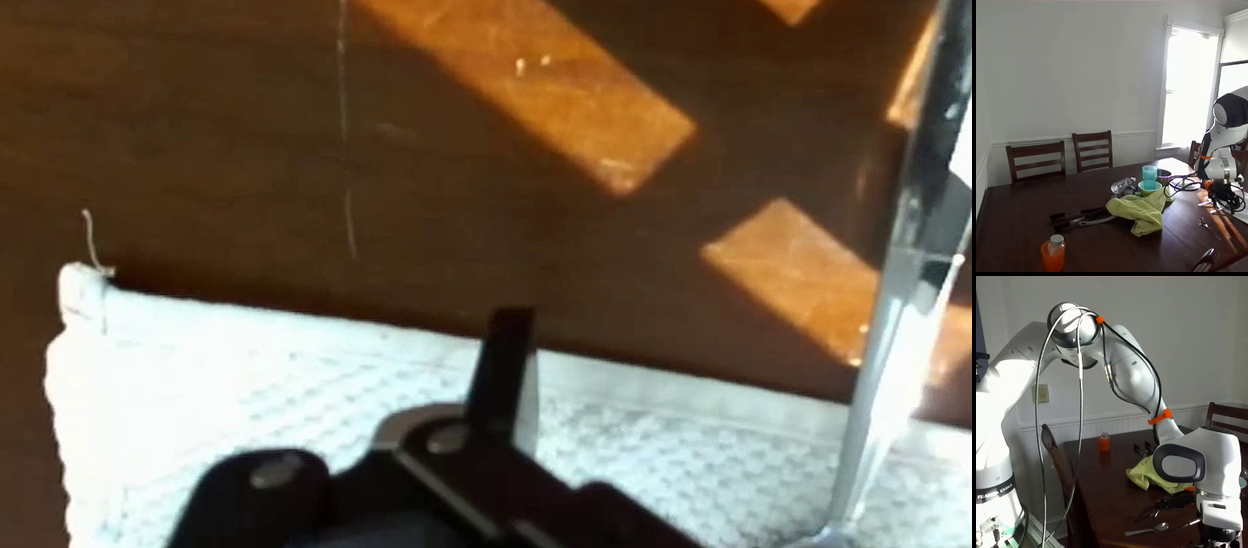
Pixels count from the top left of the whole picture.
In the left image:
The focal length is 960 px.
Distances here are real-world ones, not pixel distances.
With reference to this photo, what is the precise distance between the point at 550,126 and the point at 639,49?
0.02m

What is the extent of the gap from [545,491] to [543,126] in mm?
70

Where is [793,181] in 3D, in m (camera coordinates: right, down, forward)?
(0.049, -0.015, 0.148)

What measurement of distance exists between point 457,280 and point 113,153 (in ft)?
0.20

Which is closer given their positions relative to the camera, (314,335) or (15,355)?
(314,335)

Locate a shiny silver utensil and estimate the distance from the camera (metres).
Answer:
(929, 188), 0.142 metres

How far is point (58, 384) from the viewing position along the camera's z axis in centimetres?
19.6

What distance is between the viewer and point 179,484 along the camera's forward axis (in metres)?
0.21

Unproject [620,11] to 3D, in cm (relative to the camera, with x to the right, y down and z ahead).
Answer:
(2.0, -3.9, 14.1)

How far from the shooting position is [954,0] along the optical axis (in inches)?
5.06

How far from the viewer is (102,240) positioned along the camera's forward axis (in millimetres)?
183

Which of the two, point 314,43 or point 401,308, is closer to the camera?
point 314,43

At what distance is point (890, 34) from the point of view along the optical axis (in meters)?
0.13

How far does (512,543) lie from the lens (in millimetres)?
94

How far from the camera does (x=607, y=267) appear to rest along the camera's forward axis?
0.538 ft

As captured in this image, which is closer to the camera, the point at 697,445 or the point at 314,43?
the point at 314,43

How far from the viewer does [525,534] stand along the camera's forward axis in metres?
0.09

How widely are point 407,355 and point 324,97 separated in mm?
49
